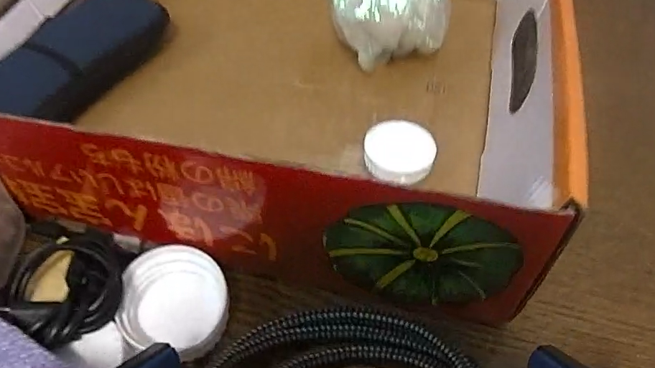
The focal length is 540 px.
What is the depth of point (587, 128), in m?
0.26
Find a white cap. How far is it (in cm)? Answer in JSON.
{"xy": [172, 299], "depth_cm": 17.4}
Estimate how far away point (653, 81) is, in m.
0.29
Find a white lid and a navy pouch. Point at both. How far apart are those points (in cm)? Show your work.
White lid: at (399, 151), depth ≈ 22.4 cm
Navy pouch: at (66, 62), depth ≈ 22.9 cm
Difference across the image ≈ 16.9 cm
Depth difference = 22.9 − 22.4 = 0.5 cm
Total distance = √(difference across the image² + depth difference²) = √(16.9² + 0.5²) = 16.9 cm
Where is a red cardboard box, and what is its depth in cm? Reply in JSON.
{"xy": [282, 192], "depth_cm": 14.9}
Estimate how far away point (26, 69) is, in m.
0.22
